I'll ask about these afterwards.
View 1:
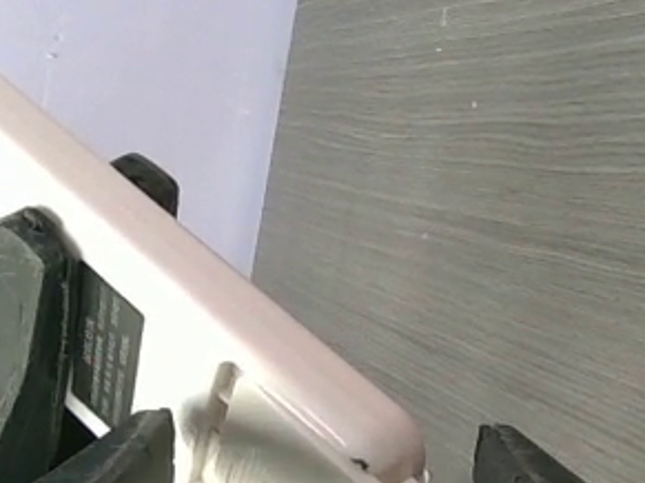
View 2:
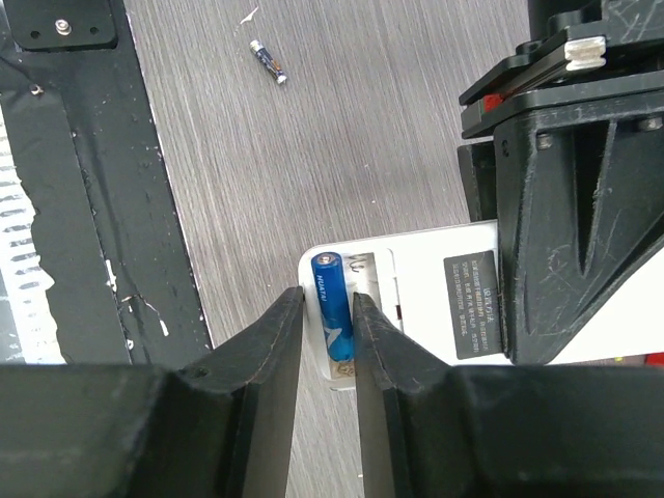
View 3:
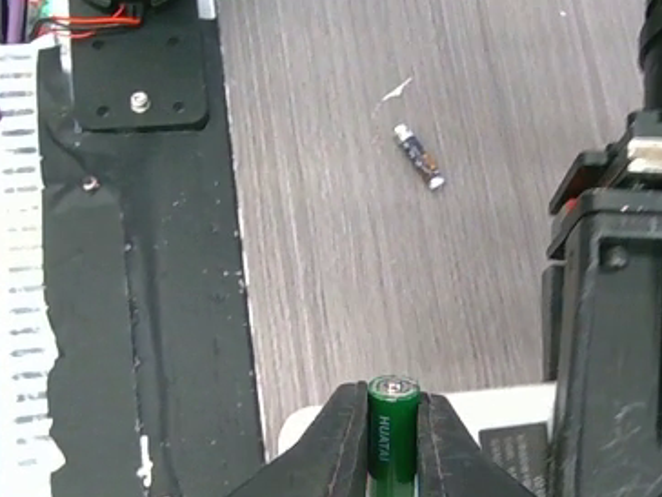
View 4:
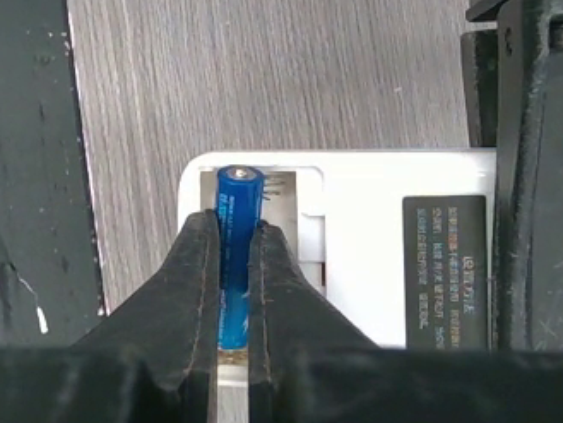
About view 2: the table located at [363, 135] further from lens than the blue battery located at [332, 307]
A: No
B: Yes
B
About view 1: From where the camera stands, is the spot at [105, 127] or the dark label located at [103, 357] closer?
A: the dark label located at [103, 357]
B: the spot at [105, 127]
A
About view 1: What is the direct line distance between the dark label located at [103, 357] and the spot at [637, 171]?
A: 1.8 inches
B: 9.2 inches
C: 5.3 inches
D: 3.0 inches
B
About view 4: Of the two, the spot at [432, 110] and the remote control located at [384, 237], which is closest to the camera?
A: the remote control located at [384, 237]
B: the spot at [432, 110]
A
